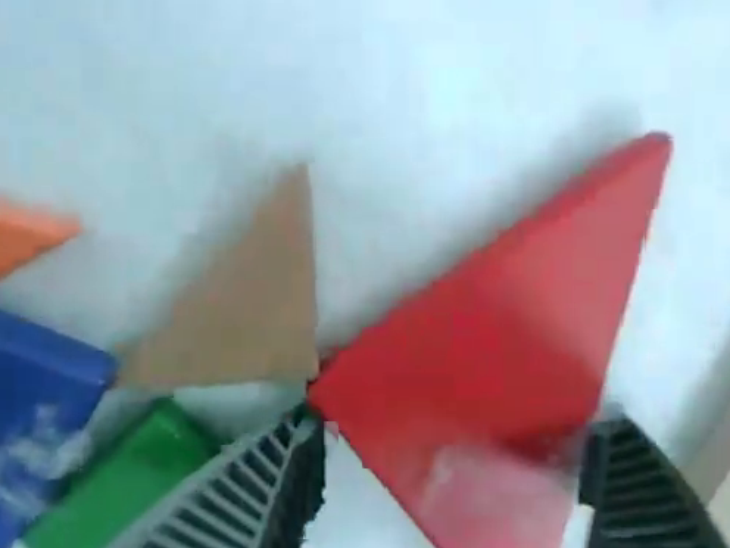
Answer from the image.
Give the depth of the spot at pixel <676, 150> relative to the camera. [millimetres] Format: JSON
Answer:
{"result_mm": 114}
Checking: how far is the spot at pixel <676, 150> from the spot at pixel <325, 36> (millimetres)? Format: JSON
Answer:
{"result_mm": 62}
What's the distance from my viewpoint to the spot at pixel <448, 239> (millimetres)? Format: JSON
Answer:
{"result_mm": 113}
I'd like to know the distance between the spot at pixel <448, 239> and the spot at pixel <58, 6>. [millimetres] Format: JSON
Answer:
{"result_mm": 70}
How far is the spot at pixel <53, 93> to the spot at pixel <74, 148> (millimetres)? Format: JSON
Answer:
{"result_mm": 8}
